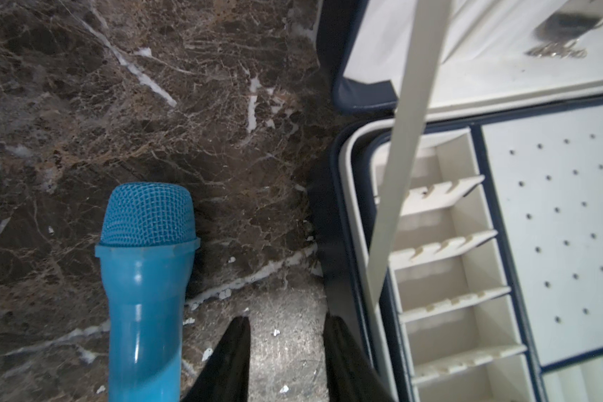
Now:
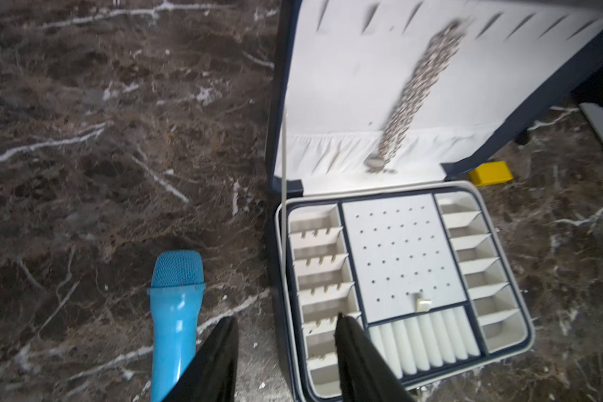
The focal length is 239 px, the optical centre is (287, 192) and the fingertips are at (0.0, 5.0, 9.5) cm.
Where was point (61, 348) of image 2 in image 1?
out of view
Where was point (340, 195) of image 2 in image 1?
[475, 108]
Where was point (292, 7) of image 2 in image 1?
out of view
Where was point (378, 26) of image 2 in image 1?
out of view
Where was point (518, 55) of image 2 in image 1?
out of view
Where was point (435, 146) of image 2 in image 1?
out of view
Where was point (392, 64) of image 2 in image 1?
out of view
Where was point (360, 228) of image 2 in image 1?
[518, 177]
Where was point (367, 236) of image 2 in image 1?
[533, 192]
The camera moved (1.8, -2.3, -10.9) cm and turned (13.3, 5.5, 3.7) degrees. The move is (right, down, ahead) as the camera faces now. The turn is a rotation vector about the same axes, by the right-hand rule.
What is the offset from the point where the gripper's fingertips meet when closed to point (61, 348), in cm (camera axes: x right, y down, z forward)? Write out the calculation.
Match in image 1: out of view, so can't triangulate
Depth by eye ≈ 21.4 cm
Right of the camera ≈ -20.3 cm
Down from the camera ≈ 13.2 cm
From the fingertips = (right, down, depth) − fingertips = (-20.3, 13.2, 21.4) − (0.0, 5.0, 9.5) = (-20.3, 8.2, 11.9) cm
Between the fingers? no
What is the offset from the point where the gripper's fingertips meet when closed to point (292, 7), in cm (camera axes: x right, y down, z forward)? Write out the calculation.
Match in image 1: out of view, so can't triangulate
Depth by eye ≈ 11.3 cm
Right of the camera ≈ 0.3 cm
Down from the camera ≈ -8.2 cm
From the fingertips = (right, down, depth) − fingertips = (0.3, -8.2, 11.3) − (0.0, 5.0, 9.5) = (0.3, -13.2, 1.8) cm
Between the fingers? no
